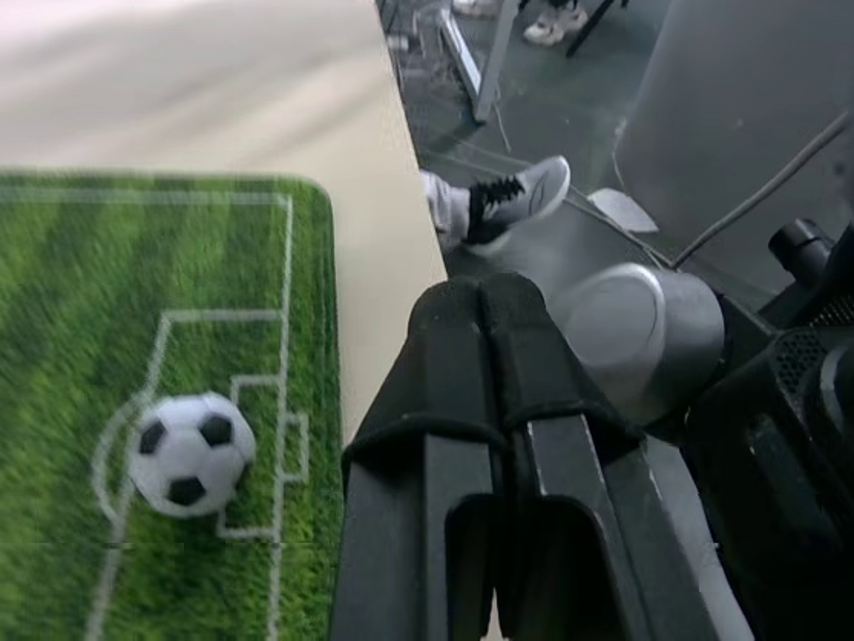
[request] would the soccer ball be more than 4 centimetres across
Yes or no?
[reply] No.
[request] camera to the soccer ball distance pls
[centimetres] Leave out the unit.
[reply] 11.8
